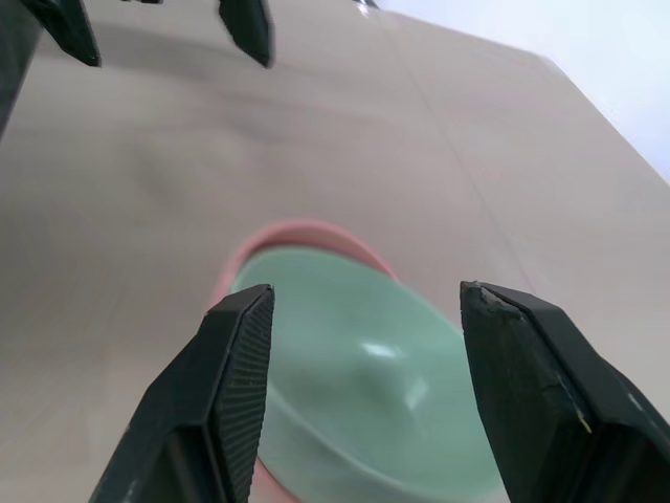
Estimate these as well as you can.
Q1. Please report the distance between the lens and point (387, 34). Report lengths in inches. A rough figure will do. Don't use digits.
A1. Twenty-three inches.

Q2. What distance separates point (254, 423) from the camera in inches? A rough figure will do. Don't use digits.
A2. Three inches.

Q3. what's the real distance point (258, 20) to point (387, 34)
Report lengths in inches. A rough figure will do. Don't use digits.
A3. Seventeen inches.

Q4. between point (324, 256) and point (258, 20) which is further from camera
A4. Point (324, 256).

Q5. is point (451, 186) closer than 37 inches to the camera
(Y/N)
A5. Y.

